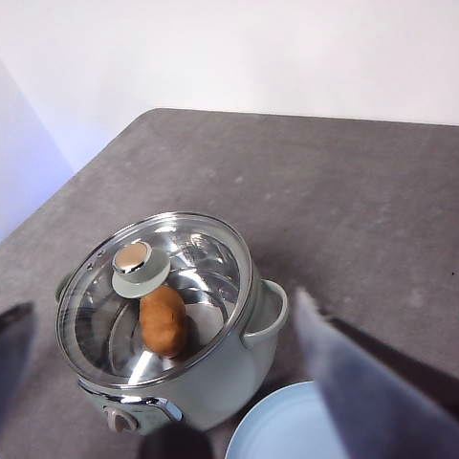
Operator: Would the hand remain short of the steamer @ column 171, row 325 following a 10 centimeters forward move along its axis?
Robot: Yes.
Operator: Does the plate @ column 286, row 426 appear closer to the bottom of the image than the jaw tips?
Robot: Yes.
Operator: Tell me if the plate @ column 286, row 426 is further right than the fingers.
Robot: Yes.
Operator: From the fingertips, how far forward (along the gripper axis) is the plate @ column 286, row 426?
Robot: 24 centimeters.
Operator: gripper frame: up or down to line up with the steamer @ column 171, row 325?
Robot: Down.
